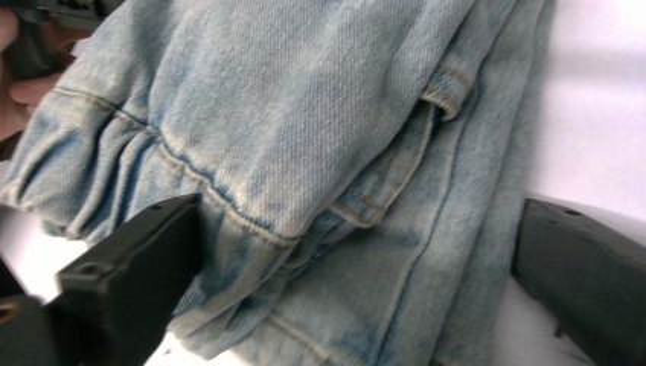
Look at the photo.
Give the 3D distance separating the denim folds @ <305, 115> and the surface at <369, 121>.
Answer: 0.015 meters.
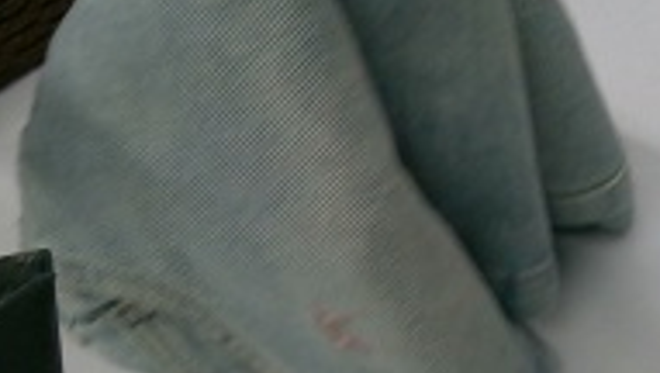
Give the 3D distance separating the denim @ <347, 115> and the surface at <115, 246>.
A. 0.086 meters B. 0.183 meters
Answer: A
